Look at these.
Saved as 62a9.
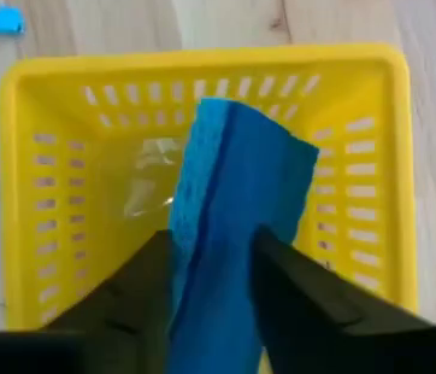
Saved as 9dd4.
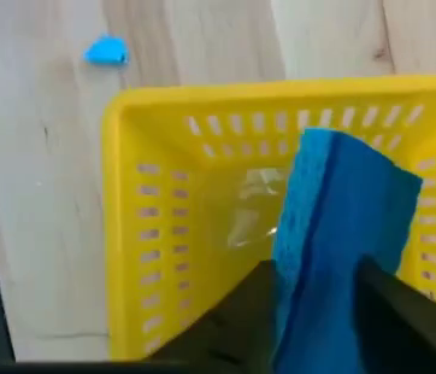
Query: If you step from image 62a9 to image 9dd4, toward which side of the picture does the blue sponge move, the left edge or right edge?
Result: right edge
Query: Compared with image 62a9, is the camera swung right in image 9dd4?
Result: no
